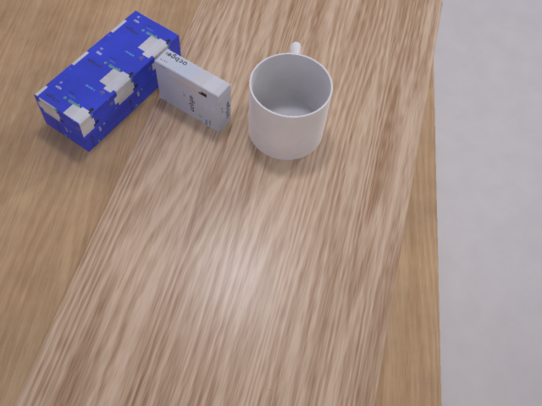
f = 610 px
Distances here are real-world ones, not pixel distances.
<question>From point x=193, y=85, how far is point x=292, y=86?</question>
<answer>0.104 m</answer>
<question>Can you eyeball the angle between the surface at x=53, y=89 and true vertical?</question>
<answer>90 degrees</answer>
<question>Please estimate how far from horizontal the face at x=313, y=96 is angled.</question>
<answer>89 degrees</answer>
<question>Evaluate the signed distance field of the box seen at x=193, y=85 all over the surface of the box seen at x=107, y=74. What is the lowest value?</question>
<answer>0.010 m</answer>
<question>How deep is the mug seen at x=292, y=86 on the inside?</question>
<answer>0.064 m</answer>
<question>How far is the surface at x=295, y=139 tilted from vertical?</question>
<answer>1 degree</answer>
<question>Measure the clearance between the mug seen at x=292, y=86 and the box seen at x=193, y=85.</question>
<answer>0.018 m</answer>
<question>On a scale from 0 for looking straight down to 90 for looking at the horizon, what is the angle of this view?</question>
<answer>30 degrees</answer>
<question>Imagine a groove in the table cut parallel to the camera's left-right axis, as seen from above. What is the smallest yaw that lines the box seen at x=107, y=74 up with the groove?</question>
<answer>55 degrees</answer>
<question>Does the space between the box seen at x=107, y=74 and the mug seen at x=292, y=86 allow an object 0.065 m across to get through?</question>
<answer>Yes</answer>
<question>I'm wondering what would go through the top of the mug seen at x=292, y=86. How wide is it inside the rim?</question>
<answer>0.073 m</answer>
